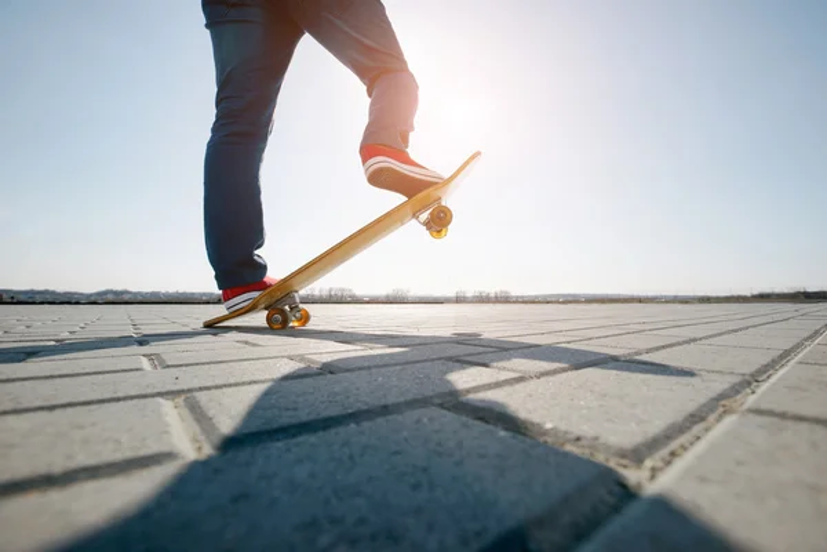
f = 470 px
> Depth to the skateboard, please. Report lengths in centimeters.
About 111.1 cm
> Next: overall length of the skateboard. Report lengths in centimeters.
About 77.0 cm
